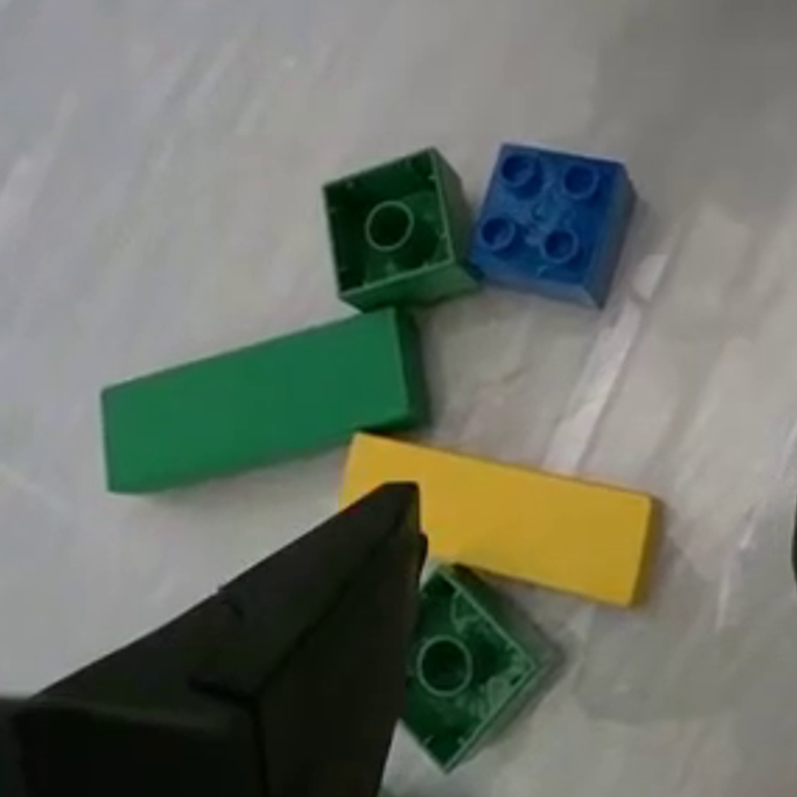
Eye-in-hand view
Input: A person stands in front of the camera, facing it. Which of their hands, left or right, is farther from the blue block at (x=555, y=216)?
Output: right
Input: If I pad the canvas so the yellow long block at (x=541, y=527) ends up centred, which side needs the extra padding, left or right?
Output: right
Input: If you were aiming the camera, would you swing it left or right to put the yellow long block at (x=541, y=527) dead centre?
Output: right
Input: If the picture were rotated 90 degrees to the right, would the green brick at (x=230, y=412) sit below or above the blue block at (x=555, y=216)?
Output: above
